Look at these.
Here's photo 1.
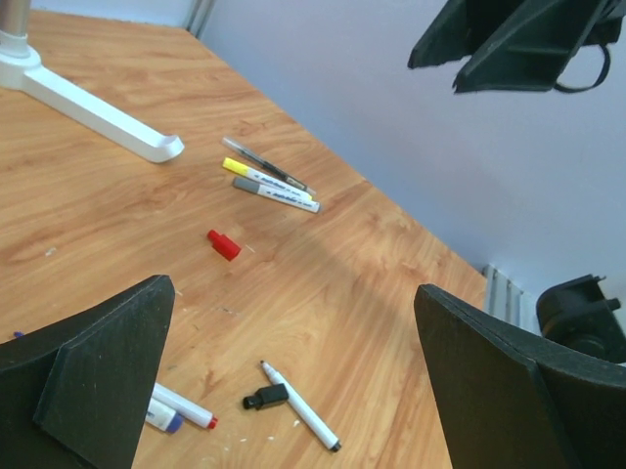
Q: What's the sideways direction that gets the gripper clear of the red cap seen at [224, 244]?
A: Right
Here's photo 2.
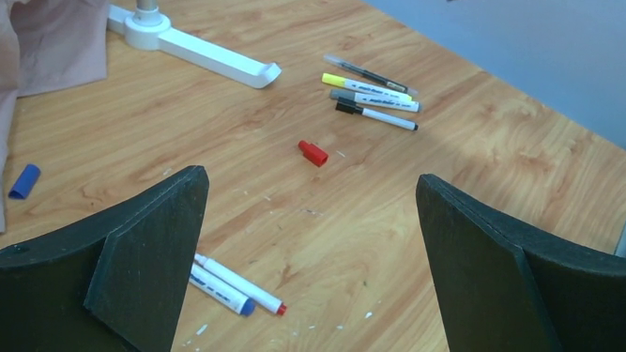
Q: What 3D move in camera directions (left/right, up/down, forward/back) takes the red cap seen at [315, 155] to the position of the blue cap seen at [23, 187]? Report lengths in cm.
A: Left 24.0 cm, then down 2.1 cm, then back 9.5 cm
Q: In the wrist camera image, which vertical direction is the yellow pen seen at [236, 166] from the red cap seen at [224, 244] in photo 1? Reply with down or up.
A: Up
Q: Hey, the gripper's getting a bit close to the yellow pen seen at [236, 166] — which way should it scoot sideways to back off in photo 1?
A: Right
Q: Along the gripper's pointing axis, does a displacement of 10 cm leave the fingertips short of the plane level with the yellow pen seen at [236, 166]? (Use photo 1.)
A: Yes
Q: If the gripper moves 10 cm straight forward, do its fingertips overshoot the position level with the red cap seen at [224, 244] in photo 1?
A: No
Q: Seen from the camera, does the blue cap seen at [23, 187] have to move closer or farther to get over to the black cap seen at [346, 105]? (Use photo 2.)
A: Farther
